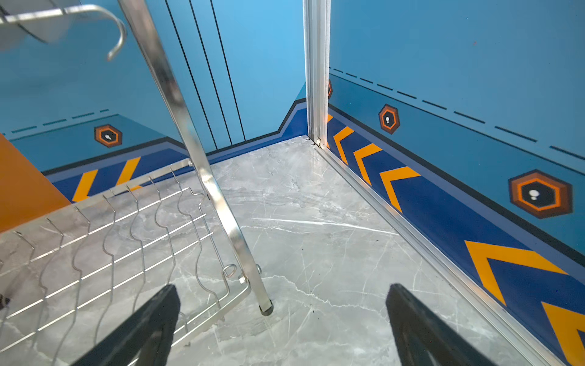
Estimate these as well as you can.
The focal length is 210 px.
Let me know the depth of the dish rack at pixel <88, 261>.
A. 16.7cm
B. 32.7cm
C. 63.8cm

B

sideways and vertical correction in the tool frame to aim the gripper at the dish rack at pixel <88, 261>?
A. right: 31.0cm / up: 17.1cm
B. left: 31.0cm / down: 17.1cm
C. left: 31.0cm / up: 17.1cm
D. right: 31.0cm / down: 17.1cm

B

